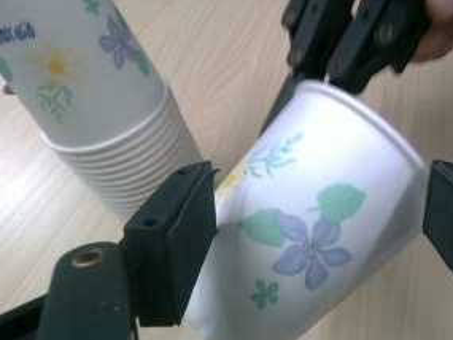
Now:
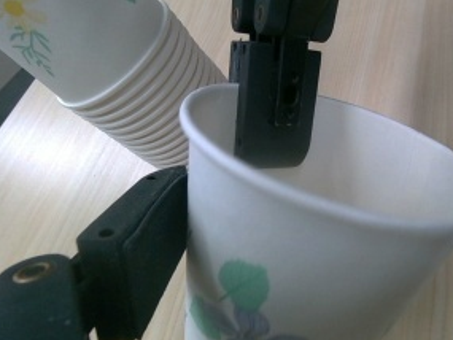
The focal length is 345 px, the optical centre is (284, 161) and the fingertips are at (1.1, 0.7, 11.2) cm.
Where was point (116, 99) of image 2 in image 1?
[112, 150]
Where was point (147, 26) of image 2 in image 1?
[152, 96]
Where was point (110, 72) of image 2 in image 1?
[112, 127]
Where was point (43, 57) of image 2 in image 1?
[60, 108]
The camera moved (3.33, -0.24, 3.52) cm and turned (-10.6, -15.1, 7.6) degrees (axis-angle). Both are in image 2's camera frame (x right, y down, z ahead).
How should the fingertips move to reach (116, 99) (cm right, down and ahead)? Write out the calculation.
Match in image 1: (112, 150)
Lens distortion: small
Without the rotation = (112, 150) rotated by (10.6, 15.1, -7.6) degrees = (209, 104)
Parallax in x = 209 − 116 = 93 px
Pixels from centre = 209 − 284 = -75 px
Depth = (focal length × move right − pixels from centre × move ahead) / parallax = (345 × 3.33 − (-75) × 3.52) / 93 = (1148.85 − (-264)) / 93 = 1412.85 / 93 = 15.2 cm
Right of the camera = (x − centre x) × depth / focal length = (116 − 284) × 15.2 / 345 = -7.4 cm
Down from the camera = (y − centre y) × depth / focal length = (99 − 161) × 15.2 / 345 = -2.7 cm
Offset = (right, down, depth) − fingertips = (-7.4, -2.7, 15.2) − (1.1, 0.7, 11.2) = (-8.5, -3.4, 4.0) cm
Would closing now pinch that exact spot? no
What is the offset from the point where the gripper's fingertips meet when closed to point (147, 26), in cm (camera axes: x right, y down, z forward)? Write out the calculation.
Match in image 1: (152, 96)
Lens distortion: small
Without the rotation = (152, 96) rotated by (10.6, 15.1, -7.6) degrees = (234, 46)
Parallax in x = 234 − 147 = 87 px
Pixels from centre = 234 − 284 = -50 px
Depth = (focal length × move right − pixels from centre × move ahead) / parallax = (345 × 3.33 − (-50) × 3.52) / 87 = (1148.85 − (-176)) / 87 = 1324.85 / 87 = 15.2 cm
Right of the camera = (x − centre x) × depth / focal length = (147 − 284) × 15.2 / 345 = -6.0 cm
Down from the camera = (y − centre y) × depth / focal length = (26 − 161) × 15.2 / 345 = -5.9 cm
Offset = (right, down, depth) − fingertips = (-6.0, -5.9, 15.2) − (1.1, 0.7, 11.2) = (-7.1, -6.6, 4.0) cm
Would closing now pinch that exact spot? no
